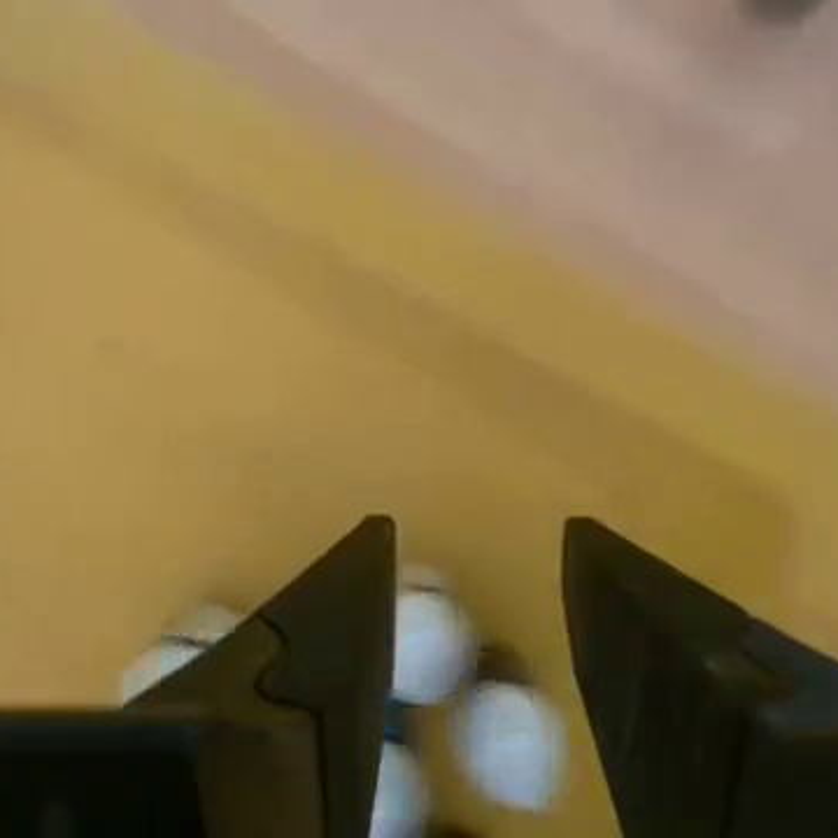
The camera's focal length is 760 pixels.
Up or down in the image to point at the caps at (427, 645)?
down

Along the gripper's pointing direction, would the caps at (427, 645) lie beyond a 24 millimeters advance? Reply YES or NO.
YES

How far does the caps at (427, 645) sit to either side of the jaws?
9 millimeters to the left

